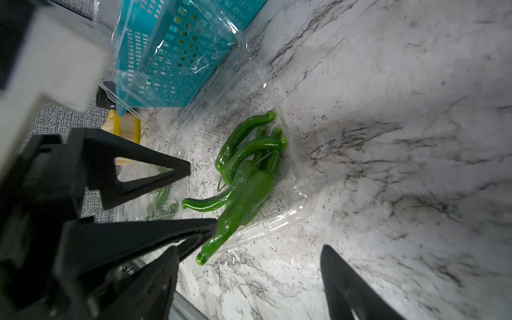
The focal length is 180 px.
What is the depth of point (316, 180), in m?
0.16
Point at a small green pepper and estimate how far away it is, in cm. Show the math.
Position in the image: (255, 121)
Edge pixels: (215, 163), (263, 114)
Size in the image = sqrt((263 - 215)^2 + (163 - 114)^2) = 69 px
Real size ≈ 7.4 cm
Depth = focal length * real size / size in the image = 180 * 7.4 / 69 = 19.3 cm
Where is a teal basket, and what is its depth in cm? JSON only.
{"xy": [175, 43], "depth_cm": 21.8}
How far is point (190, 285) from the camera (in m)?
0.29
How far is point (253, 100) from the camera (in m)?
0.23
